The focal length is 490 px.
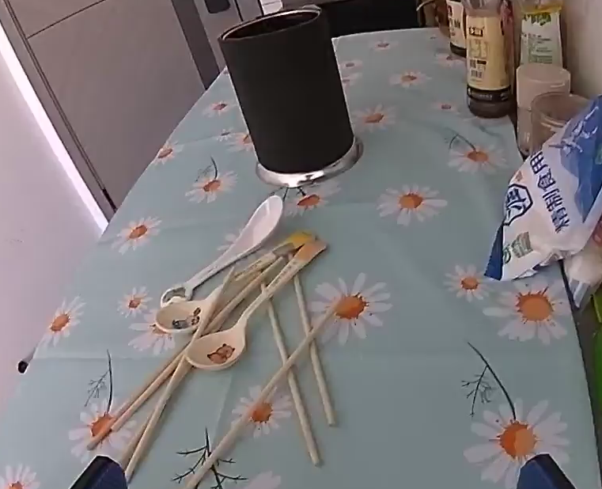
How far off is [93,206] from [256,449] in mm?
1923

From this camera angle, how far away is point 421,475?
24.7 centimetres

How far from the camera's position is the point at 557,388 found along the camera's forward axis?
0.263m

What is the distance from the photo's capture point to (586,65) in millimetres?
392

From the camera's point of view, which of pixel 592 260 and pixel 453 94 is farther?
pixel 453 94

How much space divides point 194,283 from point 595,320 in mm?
327

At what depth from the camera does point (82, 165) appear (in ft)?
6.020

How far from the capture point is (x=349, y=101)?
2.098 ft

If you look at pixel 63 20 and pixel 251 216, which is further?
pixel 63 20

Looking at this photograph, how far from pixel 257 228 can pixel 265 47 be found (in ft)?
0.550

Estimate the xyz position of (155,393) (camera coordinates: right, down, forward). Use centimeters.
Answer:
(-11.1, 10.9, 34.3)

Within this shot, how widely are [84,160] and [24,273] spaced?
1.671ft

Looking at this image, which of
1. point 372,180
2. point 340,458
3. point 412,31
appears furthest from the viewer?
point 412,31

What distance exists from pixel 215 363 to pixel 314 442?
103 millimetres

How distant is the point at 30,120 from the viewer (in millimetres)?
1644

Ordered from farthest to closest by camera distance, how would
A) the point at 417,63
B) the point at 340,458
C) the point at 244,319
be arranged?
the point at 417,63, the point at 244,319, the point at 340,458

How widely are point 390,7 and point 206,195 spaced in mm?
935

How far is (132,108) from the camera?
1650mm

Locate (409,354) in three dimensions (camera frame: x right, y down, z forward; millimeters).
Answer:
(73, 72, 314)

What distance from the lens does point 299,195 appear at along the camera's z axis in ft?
1.607

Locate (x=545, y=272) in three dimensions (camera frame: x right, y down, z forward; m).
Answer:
(0.185, 0.016, 0.336)

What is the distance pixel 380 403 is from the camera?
291mm

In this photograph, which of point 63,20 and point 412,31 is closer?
point 412,31
